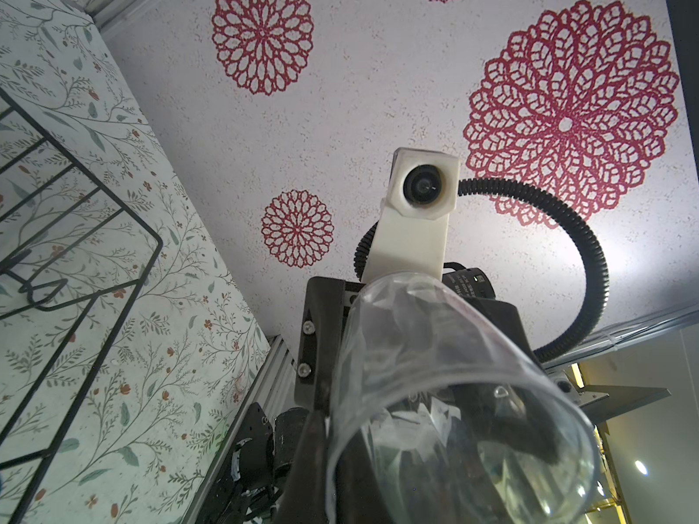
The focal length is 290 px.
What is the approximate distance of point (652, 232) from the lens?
0.650 m

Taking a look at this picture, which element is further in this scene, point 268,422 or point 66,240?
point 268,422

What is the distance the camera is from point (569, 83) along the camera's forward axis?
580mm

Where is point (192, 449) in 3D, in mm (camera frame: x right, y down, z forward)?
(-214, 239, 389)

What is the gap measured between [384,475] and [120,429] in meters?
0.367

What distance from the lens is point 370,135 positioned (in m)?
0.618

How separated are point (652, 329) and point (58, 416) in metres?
1.026

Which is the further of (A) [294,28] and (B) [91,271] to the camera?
(A) [294,28]

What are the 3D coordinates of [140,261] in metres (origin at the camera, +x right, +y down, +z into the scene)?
(-0.314, -0.001, 0.423)

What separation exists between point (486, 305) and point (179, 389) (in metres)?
0.425

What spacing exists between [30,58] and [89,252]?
0.271m

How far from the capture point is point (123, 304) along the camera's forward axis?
0.371 metres

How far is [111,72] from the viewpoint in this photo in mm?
515

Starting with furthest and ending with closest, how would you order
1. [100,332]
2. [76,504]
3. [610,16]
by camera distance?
[610,16], [100,332], [76,504]

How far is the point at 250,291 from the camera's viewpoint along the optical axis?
0.724 m

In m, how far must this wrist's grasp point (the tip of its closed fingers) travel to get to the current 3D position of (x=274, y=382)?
0.597

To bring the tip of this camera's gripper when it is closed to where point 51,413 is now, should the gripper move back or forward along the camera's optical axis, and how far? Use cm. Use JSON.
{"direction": "forward", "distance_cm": 16.6}

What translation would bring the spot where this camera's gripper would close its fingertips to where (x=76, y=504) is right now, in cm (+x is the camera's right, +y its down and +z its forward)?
(-24.2, 15.7, 15.9)

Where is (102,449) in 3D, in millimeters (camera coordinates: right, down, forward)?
(-254, 182, 289)

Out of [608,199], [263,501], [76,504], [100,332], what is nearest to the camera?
[76,504]

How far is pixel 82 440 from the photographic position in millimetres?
276

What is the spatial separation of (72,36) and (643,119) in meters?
1.038

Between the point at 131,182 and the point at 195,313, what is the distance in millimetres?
228

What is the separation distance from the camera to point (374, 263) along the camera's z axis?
0.561ft

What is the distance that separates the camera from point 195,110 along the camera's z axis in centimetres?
61.6

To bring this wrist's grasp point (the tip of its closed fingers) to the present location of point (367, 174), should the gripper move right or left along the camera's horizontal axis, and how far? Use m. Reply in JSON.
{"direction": "right", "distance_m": 0.042}

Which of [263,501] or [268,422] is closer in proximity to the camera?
[263,501]
